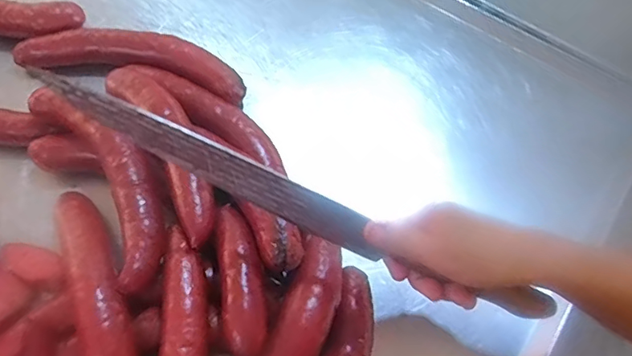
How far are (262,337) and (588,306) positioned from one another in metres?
0.237

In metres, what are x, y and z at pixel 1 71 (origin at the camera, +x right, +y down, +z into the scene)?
(-0.372, -0.126, 0.567)

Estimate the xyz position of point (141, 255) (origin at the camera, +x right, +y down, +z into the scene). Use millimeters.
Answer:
(-144, 64, 403)

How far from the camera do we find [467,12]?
631 millimetres

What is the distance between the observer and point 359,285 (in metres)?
0.450

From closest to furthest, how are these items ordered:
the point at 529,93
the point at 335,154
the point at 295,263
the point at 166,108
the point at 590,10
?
the point at 295,263 → the point at 166,108 → the point at 529,93 → the point at 335,154 → the point at 590,10

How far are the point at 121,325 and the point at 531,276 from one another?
0.306 metres

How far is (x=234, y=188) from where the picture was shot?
0.374m

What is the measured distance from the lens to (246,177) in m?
0.365

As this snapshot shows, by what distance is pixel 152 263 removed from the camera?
406 mm

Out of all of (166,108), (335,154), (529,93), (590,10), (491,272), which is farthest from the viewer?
(590,10)

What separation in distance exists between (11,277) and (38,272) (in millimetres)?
31

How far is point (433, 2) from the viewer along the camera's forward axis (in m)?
0.636

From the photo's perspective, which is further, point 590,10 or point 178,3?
point 590,10

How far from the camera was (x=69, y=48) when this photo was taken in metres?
0.543

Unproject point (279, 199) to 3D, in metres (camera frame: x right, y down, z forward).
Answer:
(-0.029, 0.016, 0.374)

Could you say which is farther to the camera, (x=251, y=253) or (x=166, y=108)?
(x=166, y=108)

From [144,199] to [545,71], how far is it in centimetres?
47.5

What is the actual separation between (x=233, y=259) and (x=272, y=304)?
5.6cm

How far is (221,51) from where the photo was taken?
0.589m

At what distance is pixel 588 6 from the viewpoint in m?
1.265

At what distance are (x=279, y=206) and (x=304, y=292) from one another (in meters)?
0.084

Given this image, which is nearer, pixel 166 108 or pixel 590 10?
pixel 166 108
